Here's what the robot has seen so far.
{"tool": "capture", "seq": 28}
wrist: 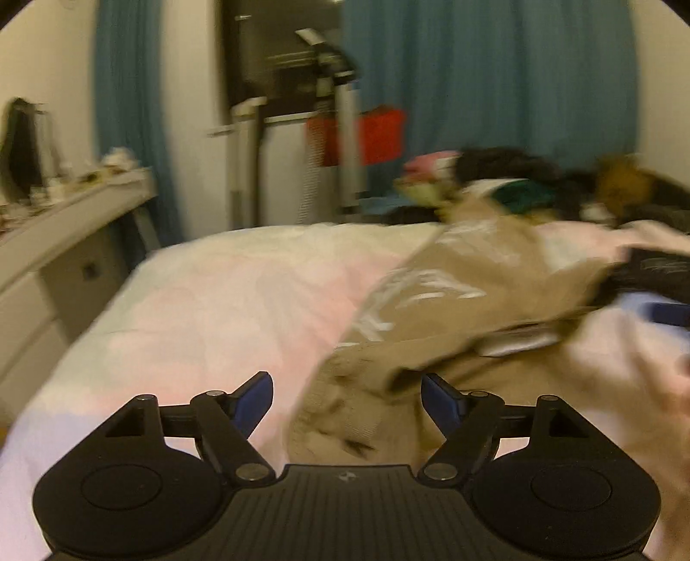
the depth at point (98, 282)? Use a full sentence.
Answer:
Along the camera's viewing axis, point (98, 282) is 51.0 inches out.
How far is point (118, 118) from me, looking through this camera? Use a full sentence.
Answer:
The z-distance from the camera to point (118, 118) is 45.4 inches.
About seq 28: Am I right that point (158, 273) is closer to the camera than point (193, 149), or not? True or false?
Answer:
True
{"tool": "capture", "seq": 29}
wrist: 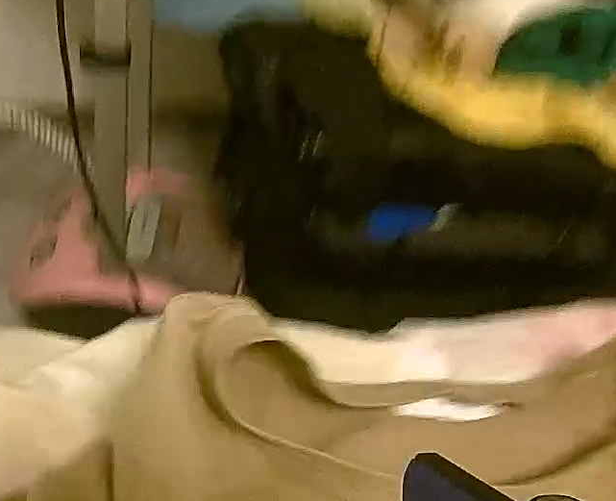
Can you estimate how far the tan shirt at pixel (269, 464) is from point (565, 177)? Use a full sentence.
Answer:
As the crow flies, point (565, 177) to the tan shirt at pixel (269, 464) is 25.4 inches.
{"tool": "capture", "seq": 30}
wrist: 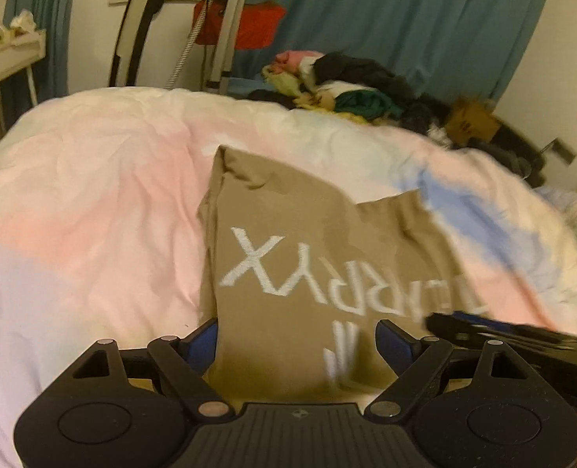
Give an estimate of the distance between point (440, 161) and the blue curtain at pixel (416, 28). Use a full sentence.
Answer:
As the crow flies, point (440, 161) to the blue curtain at pixel (416, 28) is 45.8 inches.
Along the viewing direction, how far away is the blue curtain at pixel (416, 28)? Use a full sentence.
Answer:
The camera is separated from the blue curtain at pixel (416, 28) by 46.5 inches.
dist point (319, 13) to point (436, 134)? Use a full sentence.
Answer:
As the crow flies, point (319, 13) to point (436, 134) is 33.7 inches.
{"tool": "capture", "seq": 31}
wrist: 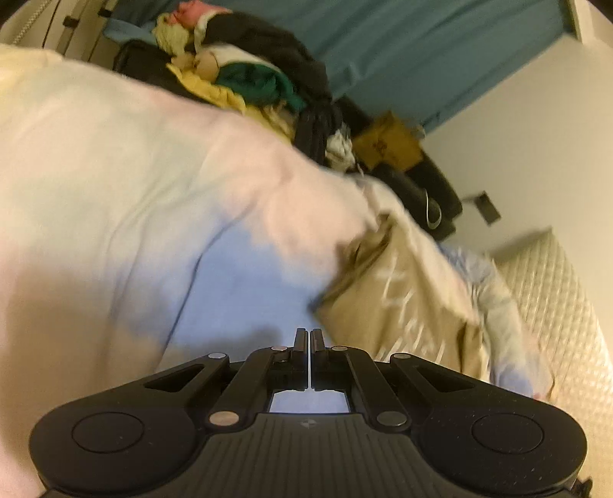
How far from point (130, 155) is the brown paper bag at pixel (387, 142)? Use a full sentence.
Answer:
As the crow flies, the brown paper bag at pixel (387, 142) to point (130, 155) is 51.5 inches.
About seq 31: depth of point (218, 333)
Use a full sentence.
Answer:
Point (218, 333) lies at roughly 6.7 inches from the camera.
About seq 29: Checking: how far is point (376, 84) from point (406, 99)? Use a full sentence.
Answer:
Between point (376, 84) and point (406, 99), the distance is 1.5 inches.
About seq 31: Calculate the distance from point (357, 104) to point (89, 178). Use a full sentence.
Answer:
The estimated distance from point (89, 178) to point (357, 104) is 58.3 inches.
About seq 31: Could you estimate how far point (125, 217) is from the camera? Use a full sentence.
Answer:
The range from the camera to point (125, 217) is 6.1 inches.
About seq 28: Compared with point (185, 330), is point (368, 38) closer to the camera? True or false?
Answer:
False
